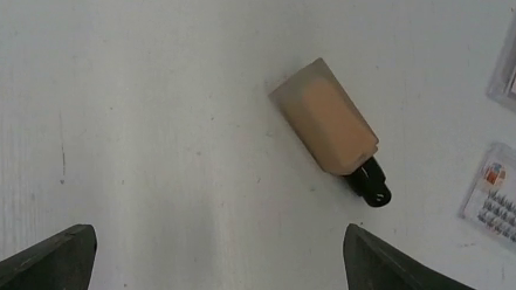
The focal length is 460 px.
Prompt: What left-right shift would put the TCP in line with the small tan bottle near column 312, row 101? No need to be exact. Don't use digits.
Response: Right: five centimetres

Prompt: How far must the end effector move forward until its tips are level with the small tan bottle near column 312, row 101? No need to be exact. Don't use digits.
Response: Thirteen centimetres

